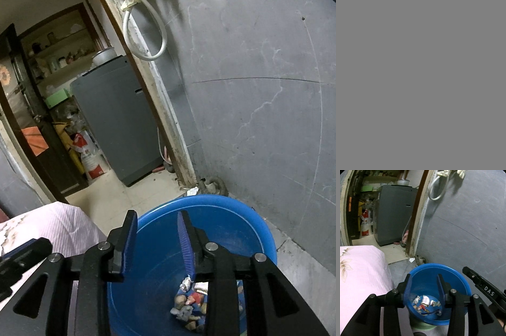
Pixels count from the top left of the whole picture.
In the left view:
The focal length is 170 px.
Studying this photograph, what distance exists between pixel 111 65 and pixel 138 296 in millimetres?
1123

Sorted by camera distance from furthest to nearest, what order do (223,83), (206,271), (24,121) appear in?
1. (24,121)
2. (223,83)
3. (206,271)

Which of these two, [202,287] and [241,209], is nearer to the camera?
[241,209]

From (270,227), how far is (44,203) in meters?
1.047

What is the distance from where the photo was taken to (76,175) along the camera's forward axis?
1.395 meters

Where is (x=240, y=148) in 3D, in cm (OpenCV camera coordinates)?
(27.8, -7.4, 58.8)

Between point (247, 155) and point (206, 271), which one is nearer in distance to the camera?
point (206, 271)

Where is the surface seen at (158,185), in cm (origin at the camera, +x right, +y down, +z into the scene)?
(-6.4, 11.6, 110.5)

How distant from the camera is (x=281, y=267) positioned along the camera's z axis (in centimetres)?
42.9

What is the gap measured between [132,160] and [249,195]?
787 millimetres

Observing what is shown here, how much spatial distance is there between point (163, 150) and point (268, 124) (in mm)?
834

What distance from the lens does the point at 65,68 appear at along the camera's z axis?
133.8cm

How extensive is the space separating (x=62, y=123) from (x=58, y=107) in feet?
0.908

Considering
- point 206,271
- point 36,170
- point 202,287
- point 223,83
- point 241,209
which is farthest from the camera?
point 36,170

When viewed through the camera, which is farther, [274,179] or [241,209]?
[274,179]

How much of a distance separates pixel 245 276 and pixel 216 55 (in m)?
0.558

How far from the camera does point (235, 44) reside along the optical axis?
0.333 m

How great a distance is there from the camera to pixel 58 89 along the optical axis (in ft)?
4.604

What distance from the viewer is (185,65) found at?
23.08 inches

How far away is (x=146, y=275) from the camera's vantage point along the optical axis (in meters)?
0.295

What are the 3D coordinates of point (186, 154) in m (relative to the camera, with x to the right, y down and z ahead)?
(0.098, -0.070, 0.848)

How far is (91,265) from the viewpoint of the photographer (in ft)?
0.196

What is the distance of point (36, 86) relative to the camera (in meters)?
1.037
